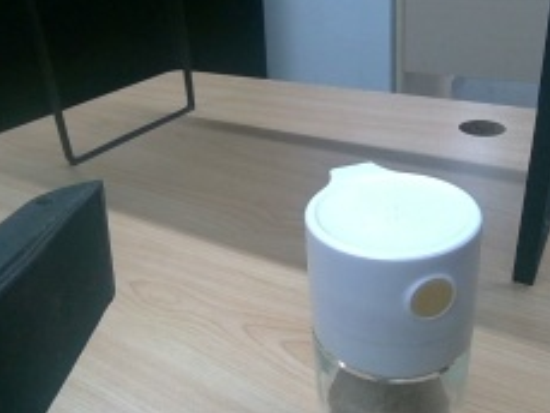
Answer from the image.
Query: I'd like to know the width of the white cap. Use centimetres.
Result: 7 centimetres
